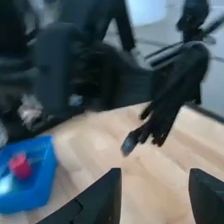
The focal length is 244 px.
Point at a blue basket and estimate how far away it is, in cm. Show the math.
Pixel: (16, 183)
Opposite edges: (4, 213), (43, 135)
Size in pixels = √((43 − 4)² + (213 − 135)²) = 87 px
Real size ≈ 16.6 cm
Distance from the camera = focal length × real size / size in pixels = 244 × 16.6 / 87 = 46.6 cm
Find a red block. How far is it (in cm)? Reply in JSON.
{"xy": [21, 166], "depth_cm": 47.3}
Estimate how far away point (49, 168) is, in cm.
46.7
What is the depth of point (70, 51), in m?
0.152
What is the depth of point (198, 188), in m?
0.093
